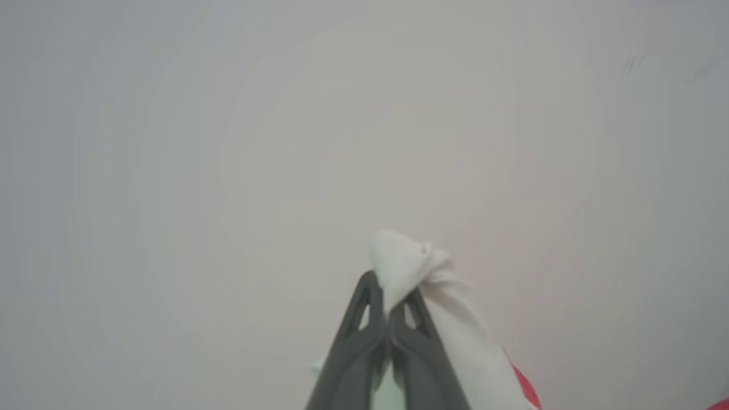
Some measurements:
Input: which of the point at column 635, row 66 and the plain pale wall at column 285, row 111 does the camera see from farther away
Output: The point at column 635, row 66 is more distant.
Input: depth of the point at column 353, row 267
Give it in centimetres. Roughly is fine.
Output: That's 28 centimetres.
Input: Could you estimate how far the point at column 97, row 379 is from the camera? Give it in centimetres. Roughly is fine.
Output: 25 centimetres or so.
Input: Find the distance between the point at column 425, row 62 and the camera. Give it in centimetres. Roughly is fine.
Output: 29 centimetres, roughly.
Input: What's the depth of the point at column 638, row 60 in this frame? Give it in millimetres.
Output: Looks like 332 millimetres.
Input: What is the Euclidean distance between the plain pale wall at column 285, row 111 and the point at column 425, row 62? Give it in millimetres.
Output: ~112 millimetres
